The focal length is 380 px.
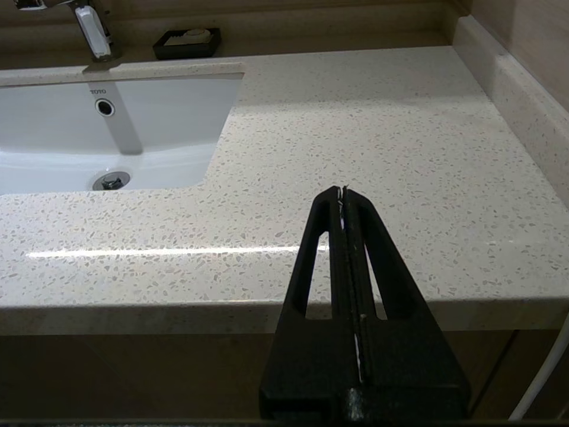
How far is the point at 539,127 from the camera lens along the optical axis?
0.31 meters

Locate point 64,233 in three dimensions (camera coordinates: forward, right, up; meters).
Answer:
(0.324, -0.181, -0.017)

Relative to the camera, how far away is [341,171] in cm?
34.4

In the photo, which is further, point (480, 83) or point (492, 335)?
point (480, 83)

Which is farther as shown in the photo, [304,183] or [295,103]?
[295,103]

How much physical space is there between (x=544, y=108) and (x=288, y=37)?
44.6 centimetres

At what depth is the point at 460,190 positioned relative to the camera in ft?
1.00

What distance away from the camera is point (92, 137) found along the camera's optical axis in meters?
0.67

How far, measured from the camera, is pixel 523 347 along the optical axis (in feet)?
0.89

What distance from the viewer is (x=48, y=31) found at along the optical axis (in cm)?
68.0

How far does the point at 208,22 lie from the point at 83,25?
7.37 inches

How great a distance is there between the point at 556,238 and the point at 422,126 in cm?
17.6

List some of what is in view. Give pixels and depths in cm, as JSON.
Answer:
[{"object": "sink", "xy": [51, 148], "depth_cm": 68.9}]

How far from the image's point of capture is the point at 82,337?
1.009ft

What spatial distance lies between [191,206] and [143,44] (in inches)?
18.45

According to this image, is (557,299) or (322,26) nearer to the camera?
(557,299)

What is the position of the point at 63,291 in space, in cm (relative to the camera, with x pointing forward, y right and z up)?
(27.6, -15.5, -5.5)

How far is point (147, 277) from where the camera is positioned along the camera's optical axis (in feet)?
0.91
